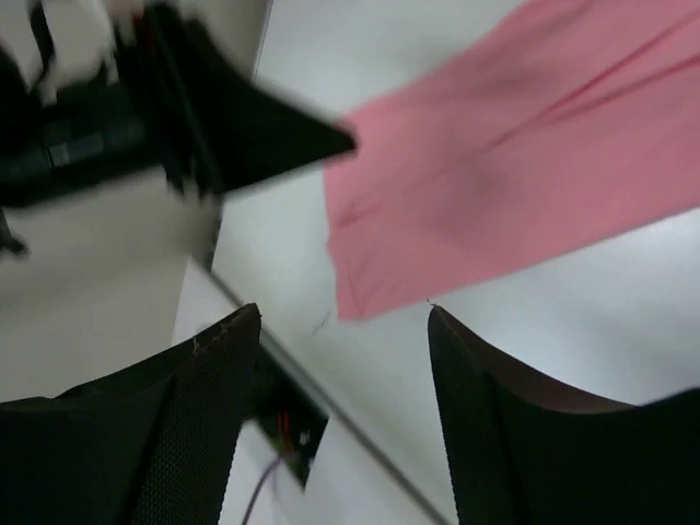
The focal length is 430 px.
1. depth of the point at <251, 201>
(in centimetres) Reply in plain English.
The camera is separated from the point at <251, 201> by 59.1 cm.
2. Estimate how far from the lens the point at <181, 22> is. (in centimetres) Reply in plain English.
The point at <181, 22> is at a depth of 20.7 cm.
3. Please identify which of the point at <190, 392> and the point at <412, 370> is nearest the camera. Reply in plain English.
From the camera's viewpoint, the closer of the point at <190, 392> and the point at <412, 370> is the point at <190, 392>.
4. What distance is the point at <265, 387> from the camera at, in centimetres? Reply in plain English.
Along the camera's viewing axis, the point at <265, 387> is 54.0 cm out.
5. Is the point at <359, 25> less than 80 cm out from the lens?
Yep.
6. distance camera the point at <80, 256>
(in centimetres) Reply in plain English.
The point at <80, 256> is at a depth of 60.7 cm.
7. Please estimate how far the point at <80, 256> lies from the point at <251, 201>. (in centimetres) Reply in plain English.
The point at <80, 256> and the point at <251, 201> are 26.1 cm apart.
